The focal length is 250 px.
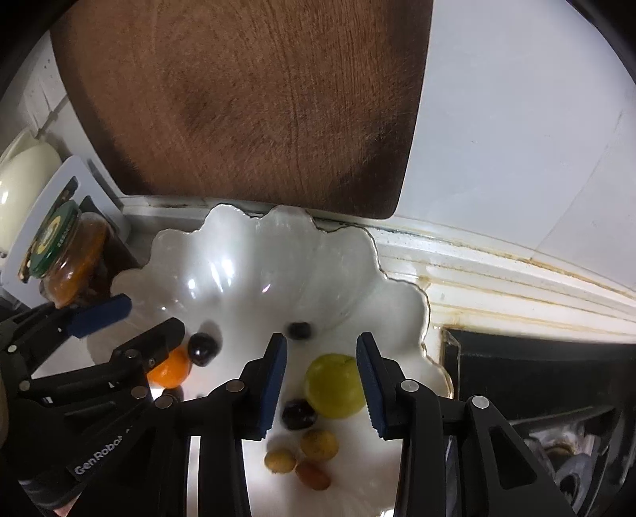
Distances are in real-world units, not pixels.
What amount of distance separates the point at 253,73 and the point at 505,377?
11.52 inches

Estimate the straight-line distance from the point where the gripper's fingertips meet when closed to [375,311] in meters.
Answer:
0.063

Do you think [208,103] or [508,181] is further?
[508,181]

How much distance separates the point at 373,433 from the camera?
0.484ft

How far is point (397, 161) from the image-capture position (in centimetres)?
10.8

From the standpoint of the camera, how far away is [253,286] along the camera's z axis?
219mm

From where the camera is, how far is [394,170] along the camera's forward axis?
0.369 ft

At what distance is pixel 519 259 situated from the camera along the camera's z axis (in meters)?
0.182

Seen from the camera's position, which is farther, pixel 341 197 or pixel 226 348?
pixel 226 348

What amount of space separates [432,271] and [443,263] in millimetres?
16

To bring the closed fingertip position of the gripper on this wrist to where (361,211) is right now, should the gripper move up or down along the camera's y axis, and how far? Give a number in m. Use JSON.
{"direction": "up", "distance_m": 0.074}

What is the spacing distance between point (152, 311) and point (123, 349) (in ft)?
0.407

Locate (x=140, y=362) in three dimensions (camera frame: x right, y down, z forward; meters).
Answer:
(-0.080, 0.040, 0.082)

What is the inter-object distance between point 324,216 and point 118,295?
17.4 cm

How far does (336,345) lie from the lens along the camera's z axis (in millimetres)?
195

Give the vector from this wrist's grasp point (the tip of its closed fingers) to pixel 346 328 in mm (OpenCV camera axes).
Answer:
(19, 8, 67)

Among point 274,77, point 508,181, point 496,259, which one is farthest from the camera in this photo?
point 496,259

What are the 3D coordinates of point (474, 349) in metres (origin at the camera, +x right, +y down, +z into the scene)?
(0.140, 0.070, 0.185)

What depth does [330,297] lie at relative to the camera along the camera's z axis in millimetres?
204

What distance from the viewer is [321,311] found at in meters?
0.207

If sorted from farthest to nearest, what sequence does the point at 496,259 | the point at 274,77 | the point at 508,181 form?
the point at 496,259, the point at 508,181, the point at 274,77

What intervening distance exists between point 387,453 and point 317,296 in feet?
0.455

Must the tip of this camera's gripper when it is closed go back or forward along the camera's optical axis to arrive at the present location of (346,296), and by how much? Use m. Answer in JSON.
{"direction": "forward", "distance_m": 0.067}

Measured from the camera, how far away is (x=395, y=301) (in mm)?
163

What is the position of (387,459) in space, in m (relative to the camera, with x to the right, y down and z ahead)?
(0.044, 0.124, 0.125)

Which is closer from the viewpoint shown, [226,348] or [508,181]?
[508,181]

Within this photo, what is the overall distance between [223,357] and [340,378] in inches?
4.43
